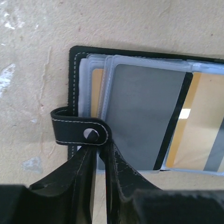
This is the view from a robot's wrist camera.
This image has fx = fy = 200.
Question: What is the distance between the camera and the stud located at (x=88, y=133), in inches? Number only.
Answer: 5.3

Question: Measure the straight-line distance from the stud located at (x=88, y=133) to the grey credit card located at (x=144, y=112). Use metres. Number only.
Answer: 0.043

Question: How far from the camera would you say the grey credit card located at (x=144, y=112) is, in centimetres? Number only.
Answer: 14.6

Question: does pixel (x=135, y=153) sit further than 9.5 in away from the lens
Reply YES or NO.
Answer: NO

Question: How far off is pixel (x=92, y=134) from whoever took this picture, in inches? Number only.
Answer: 5.3

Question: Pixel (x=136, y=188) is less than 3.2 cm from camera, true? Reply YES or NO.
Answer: NO

